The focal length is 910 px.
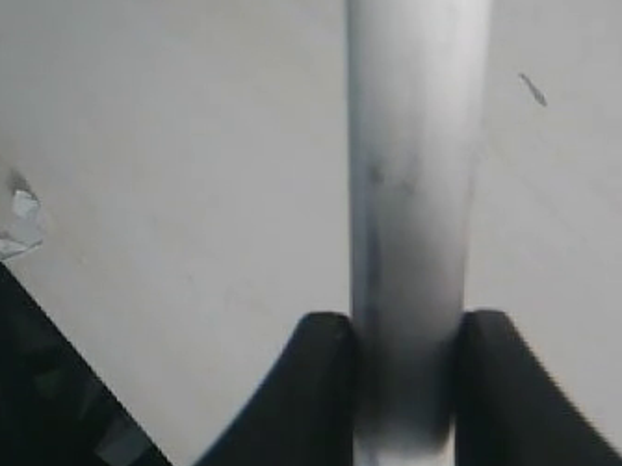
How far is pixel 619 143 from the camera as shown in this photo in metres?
0.274

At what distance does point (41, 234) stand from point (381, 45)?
1.201ft

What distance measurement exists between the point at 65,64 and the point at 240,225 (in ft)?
0.384

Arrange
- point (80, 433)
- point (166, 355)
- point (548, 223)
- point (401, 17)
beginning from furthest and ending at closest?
point (80, 433) > point (166, 355) > point (548, 223) > point (401, 17)

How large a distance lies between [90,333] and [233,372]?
80 millimetres

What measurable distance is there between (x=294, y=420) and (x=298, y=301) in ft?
0.859

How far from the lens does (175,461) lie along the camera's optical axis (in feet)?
1.305

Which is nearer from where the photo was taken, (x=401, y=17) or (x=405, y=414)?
(x=401, y=17)

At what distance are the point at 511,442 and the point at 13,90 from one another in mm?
389

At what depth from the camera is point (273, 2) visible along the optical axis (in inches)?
13.53

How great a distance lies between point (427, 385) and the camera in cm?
11.4

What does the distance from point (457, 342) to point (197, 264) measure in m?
0.277

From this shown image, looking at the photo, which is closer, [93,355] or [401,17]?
[401,17]

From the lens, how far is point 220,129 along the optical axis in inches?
14.40

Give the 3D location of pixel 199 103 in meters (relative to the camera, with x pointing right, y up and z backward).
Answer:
(-0.045, 0.052, -0.370)

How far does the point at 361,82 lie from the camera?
0.094 meters

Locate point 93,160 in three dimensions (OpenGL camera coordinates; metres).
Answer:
(-0.094, 0.032, -0.408)

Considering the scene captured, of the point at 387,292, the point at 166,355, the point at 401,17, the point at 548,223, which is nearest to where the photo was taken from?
the point at 401,17

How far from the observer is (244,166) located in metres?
0.361

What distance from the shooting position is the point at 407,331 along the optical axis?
0.109 metres

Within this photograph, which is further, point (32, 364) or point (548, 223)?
point (32, 364)

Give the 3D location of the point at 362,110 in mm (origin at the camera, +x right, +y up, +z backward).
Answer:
(5, 13, -96)

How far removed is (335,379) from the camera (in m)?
0.099
